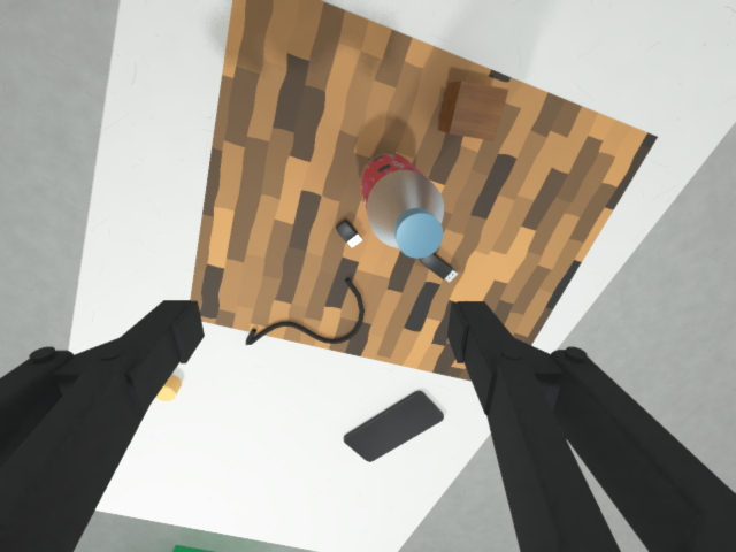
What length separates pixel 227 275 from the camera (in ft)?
1.399

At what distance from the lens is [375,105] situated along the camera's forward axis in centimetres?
36.0

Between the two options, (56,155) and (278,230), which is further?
(56,155)

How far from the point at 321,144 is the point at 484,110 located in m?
0.158

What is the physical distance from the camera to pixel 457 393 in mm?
529

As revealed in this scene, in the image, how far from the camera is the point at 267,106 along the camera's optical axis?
35.4cm

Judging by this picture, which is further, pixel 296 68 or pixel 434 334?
pixel 434 334

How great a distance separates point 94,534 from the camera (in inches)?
78.41

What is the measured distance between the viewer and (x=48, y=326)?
143.7cm

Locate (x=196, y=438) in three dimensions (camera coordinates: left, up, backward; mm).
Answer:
(249, -235, -533)

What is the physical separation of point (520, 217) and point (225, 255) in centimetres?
33.6

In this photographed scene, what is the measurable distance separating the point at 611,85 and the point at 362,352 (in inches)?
15.75

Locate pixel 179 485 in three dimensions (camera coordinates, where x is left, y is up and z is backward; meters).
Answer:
(0.292, -0.326, -0.573)

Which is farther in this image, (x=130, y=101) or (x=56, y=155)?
(x=56, y=155)

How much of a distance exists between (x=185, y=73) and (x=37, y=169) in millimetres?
1253

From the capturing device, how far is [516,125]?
37.6 cm

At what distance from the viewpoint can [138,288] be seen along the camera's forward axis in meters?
0.426
